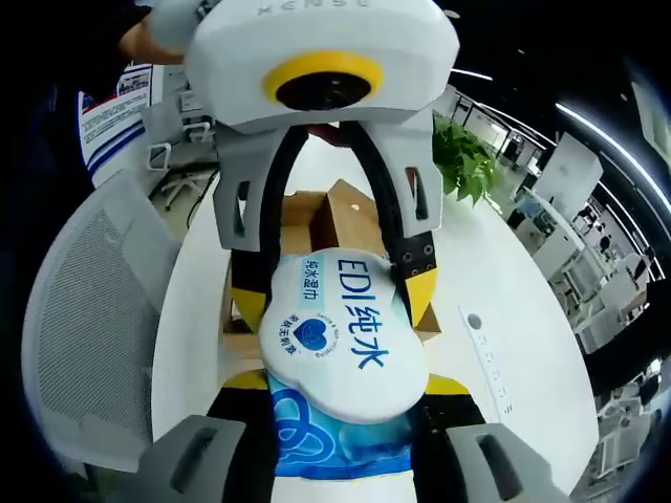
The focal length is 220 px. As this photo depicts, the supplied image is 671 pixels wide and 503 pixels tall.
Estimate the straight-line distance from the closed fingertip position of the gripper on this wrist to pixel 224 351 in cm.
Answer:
24.0

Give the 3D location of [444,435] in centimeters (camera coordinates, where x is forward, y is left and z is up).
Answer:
(5.1, -3.1, -5.3)

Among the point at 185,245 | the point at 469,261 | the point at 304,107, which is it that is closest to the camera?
the point at 304,107

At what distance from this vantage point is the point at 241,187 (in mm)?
90

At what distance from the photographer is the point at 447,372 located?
325 millimetres

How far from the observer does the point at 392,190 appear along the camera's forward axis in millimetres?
91

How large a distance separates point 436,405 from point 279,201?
11.5 cm

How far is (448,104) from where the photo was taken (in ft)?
15.26

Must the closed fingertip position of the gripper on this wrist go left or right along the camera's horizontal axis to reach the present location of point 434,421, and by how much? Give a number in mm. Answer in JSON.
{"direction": "right", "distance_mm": 20}

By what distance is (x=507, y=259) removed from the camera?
24.77 inches

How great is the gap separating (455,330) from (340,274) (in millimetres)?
364

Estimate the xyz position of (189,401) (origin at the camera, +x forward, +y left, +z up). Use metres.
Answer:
(0.203, 0.212, -0.178)

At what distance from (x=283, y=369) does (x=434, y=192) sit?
0.331 feet

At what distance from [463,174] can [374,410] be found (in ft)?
2.14

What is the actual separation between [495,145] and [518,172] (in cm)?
110.3

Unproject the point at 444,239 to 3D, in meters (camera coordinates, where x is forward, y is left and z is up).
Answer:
(0.580, -0.276, 0.086)

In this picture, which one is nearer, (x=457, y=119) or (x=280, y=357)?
(x=280, y=357)

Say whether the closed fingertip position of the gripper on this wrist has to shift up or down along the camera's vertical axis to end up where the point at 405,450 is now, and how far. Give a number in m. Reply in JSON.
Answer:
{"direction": "down", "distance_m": 0.020}

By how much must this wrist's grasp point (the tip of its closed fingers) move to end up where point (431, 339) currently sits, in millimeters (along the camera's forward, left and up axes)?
(235, -141, -68)

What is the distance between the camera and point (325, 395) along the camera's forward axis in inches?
2.81

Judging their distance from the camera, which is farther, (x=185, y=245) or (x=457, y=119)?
(x=457, y=119)

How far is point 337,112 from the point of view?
60 mm

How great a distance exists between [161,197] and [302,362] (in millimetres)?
2365

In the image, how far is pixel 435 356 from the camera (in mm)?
341

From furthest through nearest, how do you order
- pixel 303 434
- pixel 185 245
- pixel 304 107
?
pixel 185 245
pixel 303 434
pixel 304 107

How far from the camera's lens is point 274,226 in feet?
0.34

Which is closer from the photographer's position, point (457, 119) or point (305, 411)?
point (305, 411)
